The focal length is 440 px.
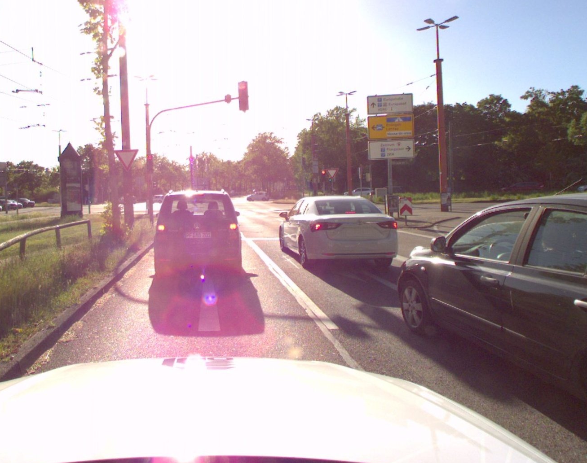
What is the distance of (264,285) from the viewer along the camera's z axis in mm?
7586

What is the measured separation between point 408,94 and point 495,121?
161 feet

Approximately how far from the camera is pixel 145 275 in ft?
26.1

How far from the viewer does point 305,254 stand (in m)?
9.07

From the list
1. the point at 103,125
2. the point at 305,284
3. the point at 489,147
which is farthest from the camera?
the point at 489,147

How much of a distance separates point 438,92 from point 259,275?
89.0 feet

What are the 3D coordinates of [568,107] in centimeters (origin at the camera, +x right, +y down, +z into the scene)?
(3566, -1677, 6781)

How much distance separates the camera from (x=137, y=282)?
7.41 m

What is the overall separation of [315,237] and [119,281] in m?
3.77

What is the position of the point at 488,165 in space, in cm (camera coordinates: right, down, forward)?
(2702, -973, 7097)

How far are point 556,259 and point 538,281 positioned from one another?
1.20 feet

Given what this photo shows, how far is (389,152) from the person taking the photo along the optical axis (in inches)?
929

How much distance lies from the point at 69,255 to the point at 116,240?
3.65 meters

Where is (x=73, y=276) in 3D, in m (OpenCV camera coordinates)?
(-3.64, 0.77, 6.69)

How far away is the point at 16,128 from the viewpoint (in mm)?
19664

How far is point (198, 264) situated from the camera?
27.3ft

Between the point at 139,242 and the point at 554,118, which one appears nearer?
the point at 139,242

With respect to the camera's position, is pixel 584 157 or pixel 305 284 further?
pixel 584 157

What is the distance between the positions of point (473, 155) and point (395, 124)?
48.0 meters

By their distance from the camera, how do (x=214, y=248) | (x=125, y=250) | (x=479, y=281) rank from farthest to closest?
(x=125, y=250) > (x=214, y=248) > (x=479, y=281)

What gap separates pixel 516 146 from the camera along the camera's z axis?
80.4 meters

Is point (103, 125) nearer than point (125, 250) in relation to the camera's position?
No

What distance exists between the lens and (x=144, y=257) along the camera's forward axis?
10232 millimetres
